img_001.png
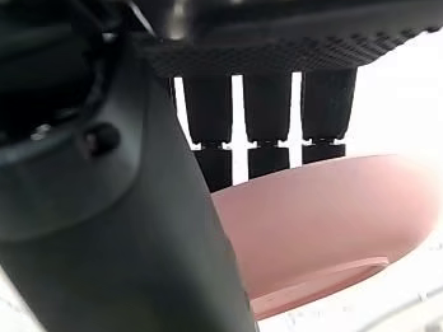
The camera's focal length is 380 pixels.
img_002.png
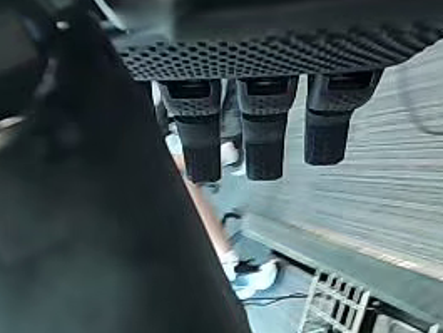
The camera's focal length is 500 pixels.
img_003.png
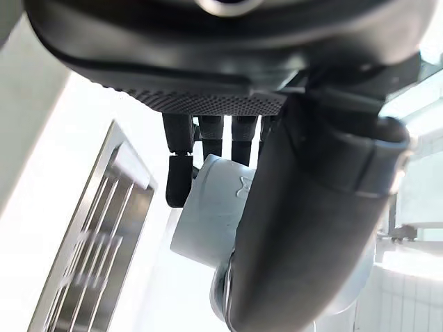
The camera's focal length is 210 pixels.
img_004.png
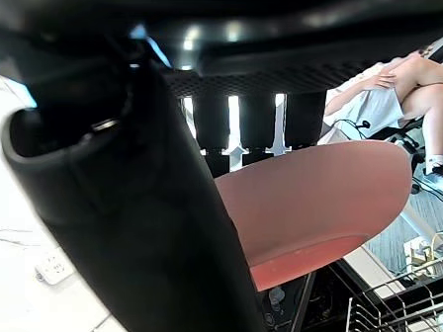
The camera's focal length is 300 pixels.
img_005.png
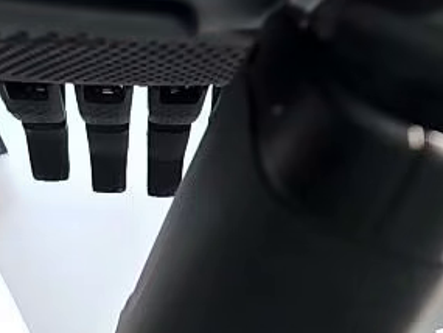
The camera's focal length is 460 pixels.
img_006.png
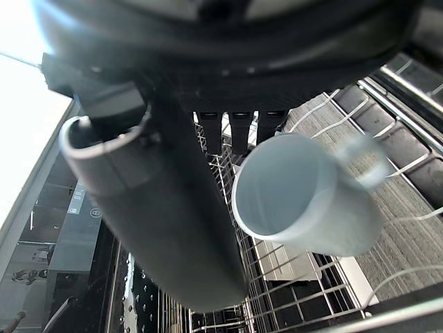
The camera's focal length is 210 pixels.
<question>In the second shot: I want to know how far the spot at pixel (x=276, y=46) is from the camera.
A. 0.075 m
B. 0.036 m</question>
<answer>A</answer>
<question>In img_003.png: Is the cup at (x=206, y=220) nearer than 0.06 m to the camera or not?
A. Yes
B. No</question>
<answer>B</answer>
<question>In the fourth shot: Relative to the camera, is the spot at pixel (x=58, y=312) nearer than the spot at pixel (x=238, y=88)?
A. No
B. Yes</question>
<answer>A</answer>
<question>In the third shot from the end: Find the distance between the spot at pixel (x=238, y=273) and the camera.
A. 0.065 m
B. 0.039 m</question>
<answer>A</answer>
